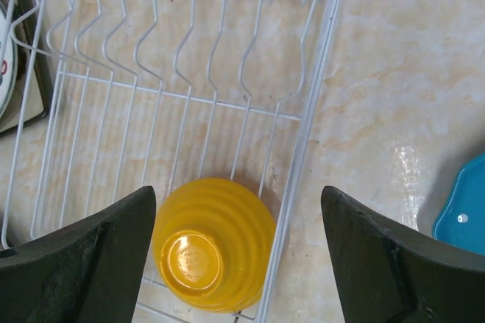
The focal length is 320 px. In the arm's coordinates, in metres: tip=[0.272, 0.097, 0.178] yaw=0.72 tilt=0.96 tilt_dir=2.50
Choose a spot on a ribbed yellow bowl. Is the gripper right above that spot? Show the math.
Ribbed yellow bowl: at (213, 253)
Going straight down, the gripper lands at: (289, 180)
Error right in the picture ≈ -0.048 m
Error up in the picture ≈ -0.055 m
Picture right, in the arm's axes = (cos(yaw), sin(yaw)) = (cos(0.72), sin(0.72)) = (0.752, 0.659)
Picture up, in the arm's axes = (-sin(yaw), cos(yaw)) = (-0.659, 0.752)
Move = error right × picture right + error up × picture up = -0.048 × (0.752, 0.659) + (-0.055) × (-0.659, 0.752) = (0.000, -0.073) m
New position = tip + move = (0.272, 0.097) + (0.000, -0.073) = (0.272, 0.024) m
Length of the move = √(0.000² + (-0.073)²) = 0.073 m
Lined up (within 0.02 m)? 0.073 ≥ 0.02, so no
